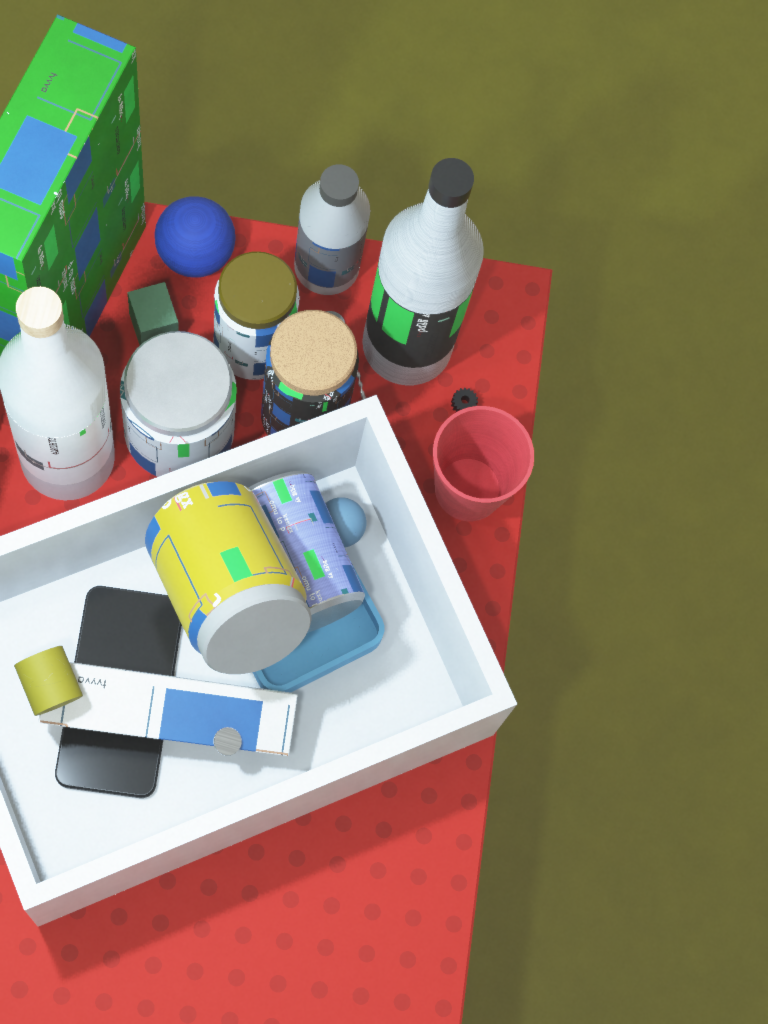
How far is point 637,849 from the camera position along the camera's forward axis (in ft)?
7.15

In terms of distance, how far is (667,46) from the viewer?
2.49 metres

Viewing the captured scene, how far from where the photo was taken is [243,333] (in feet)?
4.95

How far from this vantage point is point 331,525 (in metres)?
1.48

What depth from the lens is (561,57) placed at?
2475mm

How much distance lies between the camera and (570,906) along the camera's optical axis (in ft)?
7.06

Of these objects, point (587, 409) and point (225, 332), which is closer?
point (225, 332)

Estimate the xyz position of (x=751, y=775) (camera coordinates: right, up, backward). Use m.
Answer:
(0.420, -0.301, -2.216)

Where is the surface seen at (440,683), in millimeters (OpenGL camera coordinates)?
(45, -136, -1539)

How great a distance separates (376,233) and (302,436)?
0.95m

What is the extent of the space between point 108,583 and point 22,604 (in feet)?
0.23

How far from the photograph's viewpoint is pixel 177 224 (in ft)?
5.16

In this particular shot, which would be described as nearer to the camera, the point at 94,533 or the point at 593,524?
the point at 94,533

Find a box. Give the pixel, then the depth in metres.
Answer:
(70, 175), 1.336 metres

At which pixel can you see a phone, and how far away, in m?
(125, 645), 1.517 m

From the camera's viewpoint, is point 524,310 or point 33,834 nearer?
point 33,834

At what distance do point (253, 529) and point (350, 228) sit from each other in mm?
284

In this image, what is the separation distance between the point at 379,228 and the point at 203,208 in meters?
0.82

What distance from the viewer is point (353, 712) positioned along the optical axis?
1.53 metres
